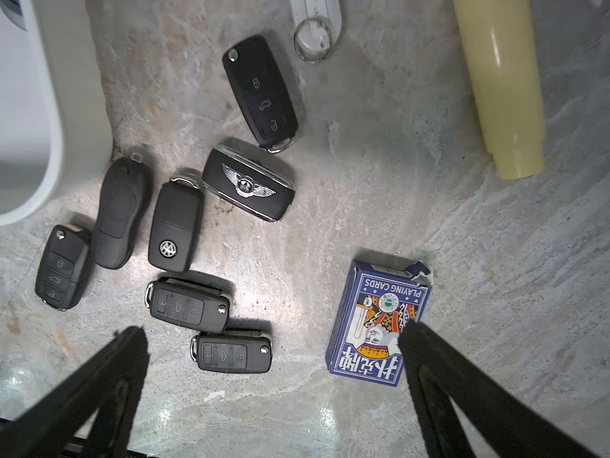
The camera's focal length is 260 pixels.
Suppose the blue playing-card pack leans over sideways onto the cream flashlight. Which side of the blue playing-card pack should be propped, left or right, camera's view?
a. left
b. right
b
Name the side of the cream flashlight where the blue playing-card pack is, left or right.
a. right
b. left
b
